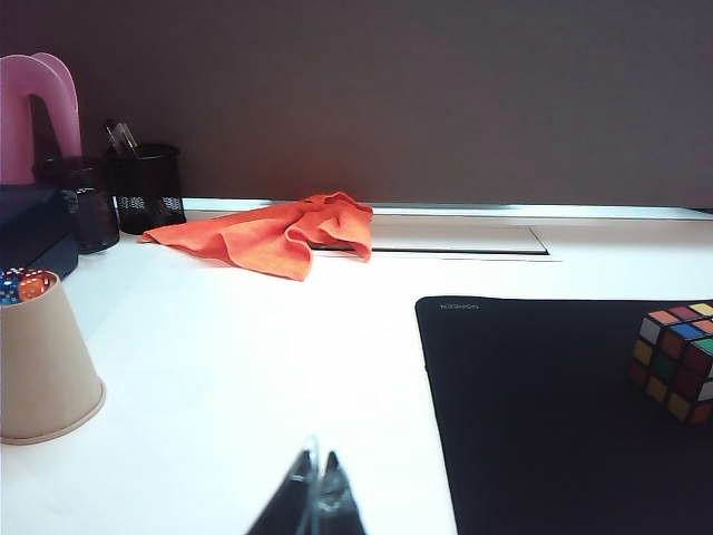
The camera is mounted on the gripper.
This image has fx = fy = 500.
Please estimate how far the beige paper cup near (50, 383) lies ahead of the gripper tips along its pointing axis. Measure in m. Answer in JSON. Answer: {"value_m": 0.183}
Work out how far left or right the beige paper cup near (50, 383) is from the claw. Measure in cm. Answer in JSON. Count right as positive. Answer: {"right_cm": -19.5}
